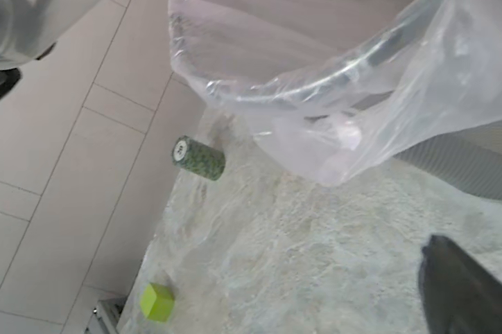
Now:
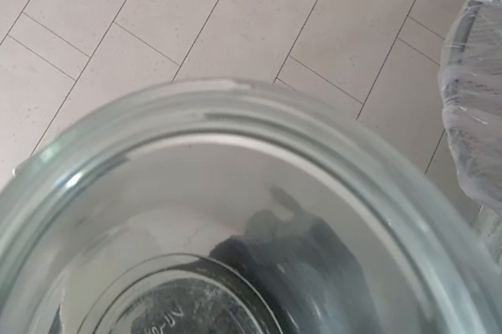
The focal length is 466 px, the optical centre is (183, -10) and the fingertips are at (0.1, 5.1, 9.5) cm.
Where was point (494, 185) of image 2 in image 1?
[193, 60]
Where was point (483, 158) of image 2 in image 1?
[190, 38]
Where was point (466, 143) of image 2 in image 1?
[181, 27]
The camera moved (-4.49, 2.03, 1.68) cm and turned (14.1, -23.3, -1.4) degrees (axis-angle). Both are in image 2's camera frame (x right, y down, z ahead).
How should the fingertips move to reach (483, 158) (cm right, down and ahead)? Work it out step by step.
In image 1: (190, 38)
Lens distortion: small
Corrected for the turn = (190, 38) rotated by (-14.1, 23.3, 1.4) degrees = (397, 175)
Shift in x = 397 - 483 = -86 px
Pixels from centre = 397 - 183 = 214 px
Depth = (focal length · move right - pixels from centre · move ahead) / shift = (466 · (-4.49) - 214 · 1.68) / (-86) = (-2092.34 - 359.52) / (-86) = -2451.86 / (-86) = 28.5 cm
Right of the camera ≈ 18.4 cm
Down from the camera ≈ 9.6 cm
From the fingertips = (right, down, depth) - fingertips = (18.4, 9.6, 28.5) - (0.1, 5.1, 9.5) = (18.3, 4.5, 19.0) cm
Between the fingers? no
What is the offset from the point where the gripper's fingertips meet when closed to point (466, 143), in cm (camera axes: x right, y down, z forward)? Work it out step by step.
In image 1: (181, 27)
Lens distortion: small
Corrected for the turn = (181, 27) rotated by (-14.1, 23.3, 1.4) degrees = (385, 160)
Shift in x = 385 - 466 = -81 px
Pixels from centre = 385 - 183 = 202 px
Depth = (focal length · move right - pixels from centre · move ahead) / shift = (466 · (-4.49) - 202 · 1.68) / (-81) = (-2092.34 - 339.36) / (-81) = -2431.7 / (-81) = 30.0 cm
Right of the camera ≈ 18.3 cm
Down from the camera ≈ 9.2 cm
From the fingertips = (right, down, depth) - fingertips = (18.3, 9.2, 30.0) - (0.1, 5.1, 9.5) = (18.2, 4.1, 20.5) cm
Between the fingers? no
